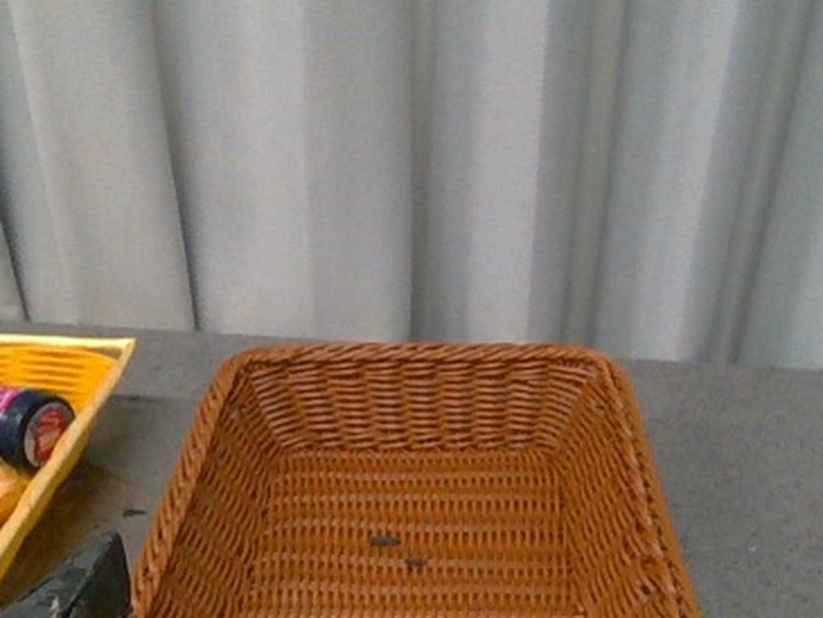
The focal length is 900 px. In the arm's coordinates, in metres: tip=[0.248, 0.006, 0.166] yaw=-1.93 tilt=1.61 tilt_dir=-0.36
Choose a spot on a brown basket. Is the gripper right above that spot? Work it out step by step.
Brown basket: pixel (195, 546)
Spot straight below the gripper: below the image
Error right in the image ≈ -0.117 m
Error up in the image ≈ 0.263 m
Image right, in the arm's axes = (cos(yaw), sin(yaw)) = (cos(-1.93), sin(-1.93)) = (-0.352, -0.936)
Image up, in the arm's axes = (-sin(yaw), cos(yaw)) = (0.936, -0.352)
Move = error right · image right + error up · image up = -0.117 · (-0.352, -0.936) + 0.263 · (0.936, -0.352) = (0.287, 0.017) m
New position = tip + move = (0.248, 0.006) + (0.287, 0.017) = (0.535, 0.023) m
Distance to move = √(0.287² + 0.017²) = 0.288 m
Lined up (within 0.02 m)? 0.288 ≥ 0.02, so no
